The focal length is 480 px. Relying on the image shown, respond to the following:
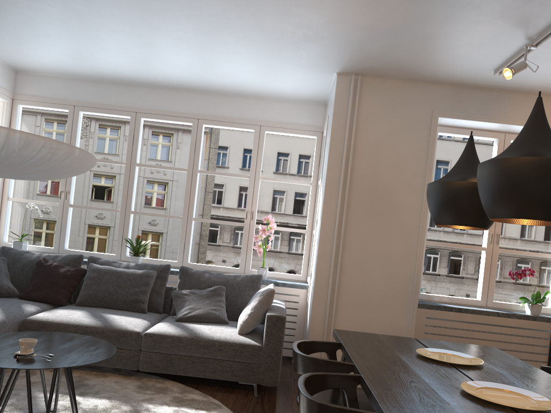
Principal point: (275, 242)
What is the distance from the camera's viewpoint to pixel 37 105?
17.2ft

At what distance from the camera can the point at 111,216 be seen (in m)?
60.7

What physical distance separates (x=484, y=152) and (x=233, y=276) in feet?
165

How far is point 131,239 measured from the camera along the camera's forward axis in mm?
60420

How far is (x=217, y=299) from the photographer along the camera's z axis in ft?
14.4

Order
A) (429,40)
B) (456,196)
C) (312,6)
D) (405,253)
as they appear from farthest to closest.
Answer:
1. (405,253)
2. (429,40)
3. (312,6)
4. (456,196)

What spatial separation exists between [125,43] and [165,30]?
57 centimetres

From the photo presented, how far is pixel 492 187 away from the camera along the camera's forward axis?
189 centimetres

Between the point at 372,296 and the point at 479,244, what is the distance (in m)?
48.3

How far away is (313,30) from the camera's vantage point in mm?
3480

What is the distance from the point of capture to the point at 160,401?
334 centimetres

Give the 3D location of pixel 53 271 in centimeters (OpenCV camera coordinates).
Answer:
(-209, 28, 447)

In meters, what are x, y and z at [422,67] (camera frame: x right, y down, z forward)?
(1.21, -1.45, 3.94)

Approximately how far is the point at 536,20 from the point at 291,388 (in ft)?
10.5

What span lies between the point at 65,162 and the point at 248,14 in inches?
64.5

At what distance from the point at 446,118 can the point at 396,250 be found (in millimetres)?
1266

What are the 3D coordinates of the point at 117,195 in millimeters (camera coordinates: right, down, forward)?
(-20190, -5985, 60833)

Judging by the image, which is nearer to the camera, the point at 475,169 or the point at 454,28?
the point at 475,169

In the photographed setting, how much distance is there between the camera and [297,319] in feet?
16.1

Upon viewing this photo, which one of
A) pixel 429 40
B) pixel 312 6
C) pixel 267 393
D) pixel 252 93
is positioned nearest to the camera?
pixel 312 6

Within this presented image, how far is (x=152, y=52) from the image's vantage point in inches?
169

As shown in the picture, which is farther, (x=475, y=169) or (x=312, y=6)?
(x=312, y=6)

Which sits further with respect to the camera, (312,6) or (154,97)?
(154,97)
